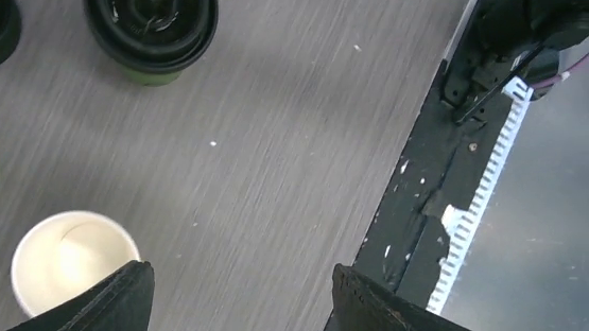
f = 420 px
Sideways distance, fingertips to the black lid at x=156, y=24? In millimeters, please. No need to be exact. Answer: 56 millimetres left.
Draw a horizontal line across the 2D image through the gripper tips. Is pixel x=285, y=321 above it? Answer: No.
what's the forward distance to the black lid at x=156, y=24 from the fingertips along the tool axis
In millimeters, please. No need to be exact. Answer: 188 millimetres.
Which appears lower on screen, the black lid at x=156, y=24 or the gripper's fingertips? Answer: The gripper's fingertips.
